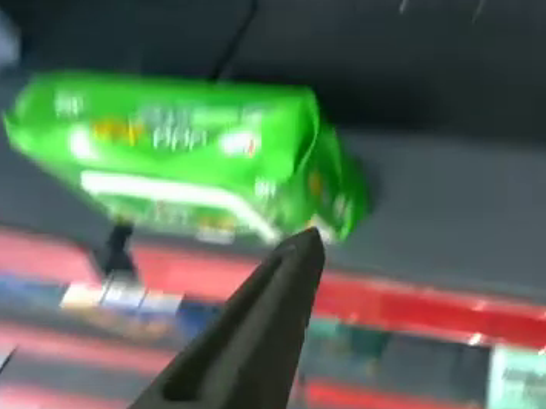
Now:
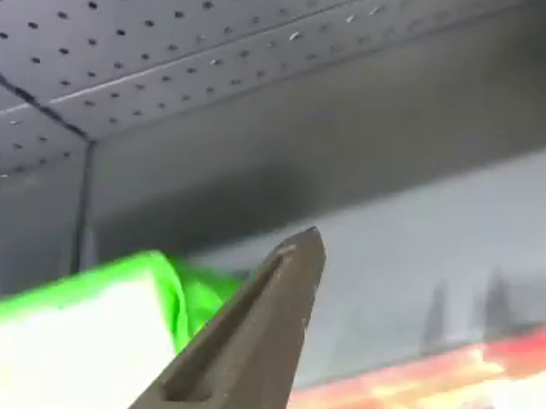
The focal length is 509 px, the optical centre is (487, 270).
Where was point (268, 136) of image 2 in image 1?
[421, 47]
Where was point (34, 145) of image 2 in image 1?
out of view
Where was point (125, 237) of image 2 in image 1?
[261, 80]
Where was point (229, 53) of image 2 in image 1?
out of view
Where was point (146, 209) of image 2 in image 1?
[289, 65]
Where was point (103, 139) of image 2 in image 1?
out of view
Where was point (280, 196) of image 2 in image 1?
[411, 103]
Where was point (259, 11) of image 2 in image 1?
out of view
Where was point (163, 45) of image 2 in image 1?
out of view
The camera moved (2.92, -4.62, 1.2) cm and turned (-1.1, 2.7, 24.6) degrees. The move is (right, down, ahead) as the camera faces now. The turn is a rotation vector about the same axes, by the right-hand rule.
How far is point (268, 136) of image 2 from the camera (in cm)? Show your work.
Match in image 1: (421, 47)
Lens distortion: small
Corrected for the turn = (421, 47) rotated by (1.1, -2.7, -24.6) degrees = (306, 87)
Shift in y = 87 - 136 = -49 px
Pixels from centre = 87 - 270 = -183 px
Depth = (focal length * move down - pixels from centre * move ahead) / shift = (509 * (-4.62) - (-183) * 1.2) / (-49) = (-2351.58 - (-219.6)) / (-49) = -2131.98 / (-49) = 43.5 cm
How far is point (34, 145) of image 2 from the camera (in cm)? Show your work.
Match in image 1: out of view, so can't triangulate
Depth: about 45.1 cm
